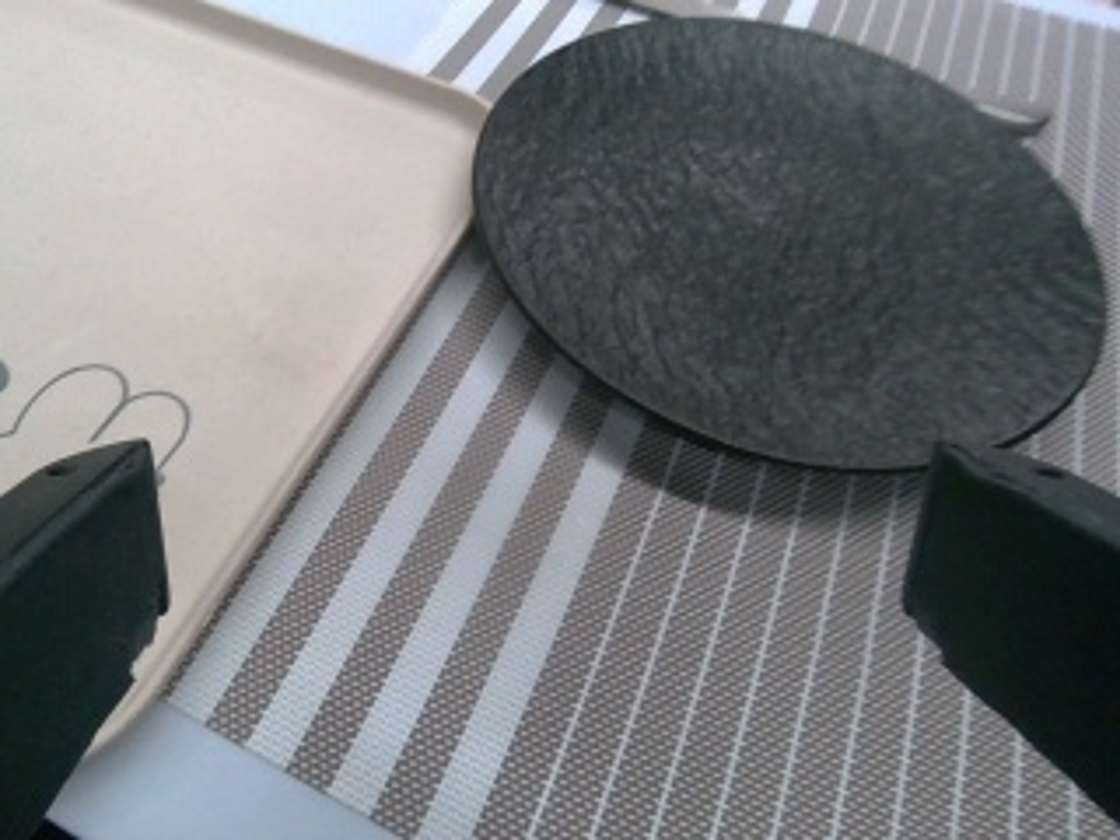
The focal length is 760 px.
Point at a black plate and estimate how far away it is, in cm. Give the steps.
Pixel: (789, 243)
Edge pixels: (480, 141), (1097, 347)
Apparent size = √((1097 - 480)² + (347 - 141)²) = 650 px
Real size ≈ 20.7 cm
Depth = focal length · real size / apparent size = 760 · 20.7 / 650 = 24.2 cm
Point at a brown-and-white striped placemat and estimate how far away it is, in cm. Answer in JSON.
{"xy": [561, 638], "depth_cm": 20.0}
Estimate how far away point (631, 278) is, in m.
0.249
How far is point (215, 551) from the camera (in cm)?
20.4
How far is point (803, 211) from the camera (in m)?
0.274
